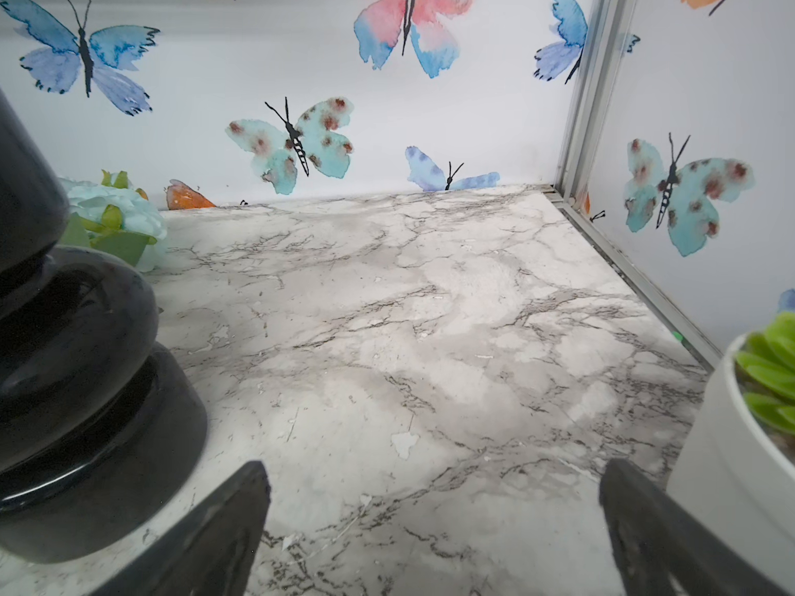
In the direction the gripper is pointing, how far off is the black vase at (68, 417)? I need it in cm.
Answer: About 2.6 centimetres
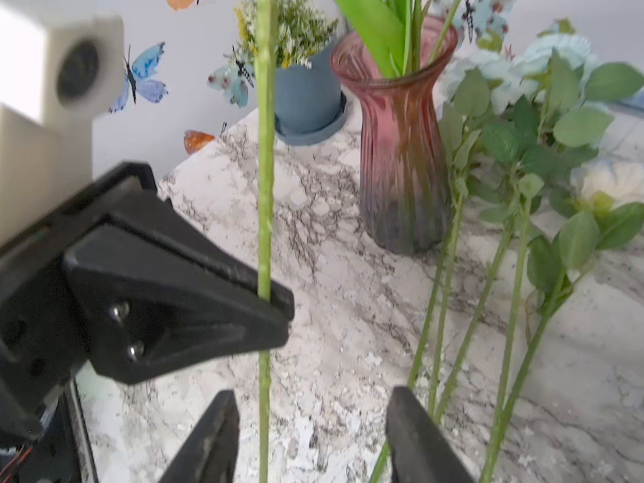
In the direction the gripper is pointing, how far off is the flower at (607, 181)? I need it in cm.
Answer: About 25.5 centimetres
